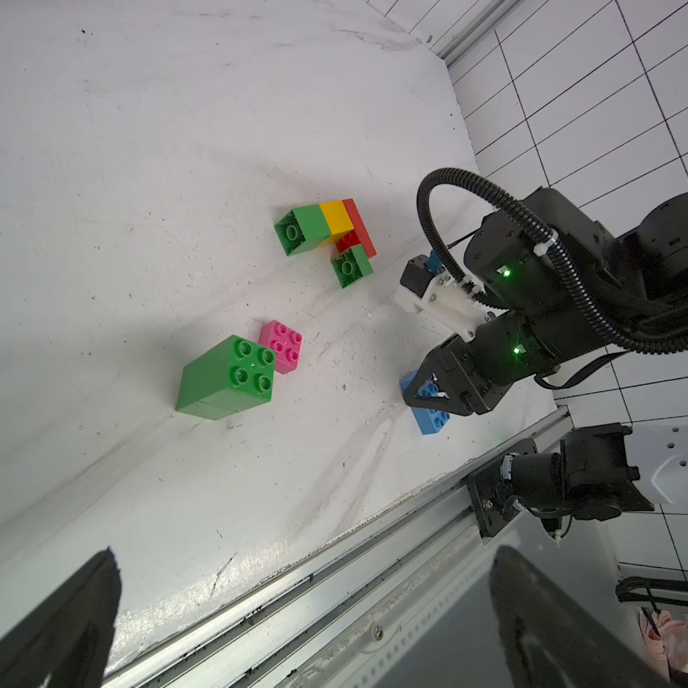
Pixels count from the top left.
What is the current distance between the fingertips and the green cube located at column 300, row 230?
30.8 centimeters, roughly.
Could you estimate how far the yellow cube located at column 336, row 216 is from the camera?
39.2 centimeters, roughly.
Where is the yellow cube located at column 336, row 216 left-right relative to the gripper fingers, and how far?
4.9 centimeters to the right, more or less.
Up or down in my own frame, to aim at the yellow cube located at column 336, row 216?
Nudge it up.
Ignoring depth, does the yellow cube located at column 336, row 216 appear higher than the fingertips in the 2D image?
Yes.
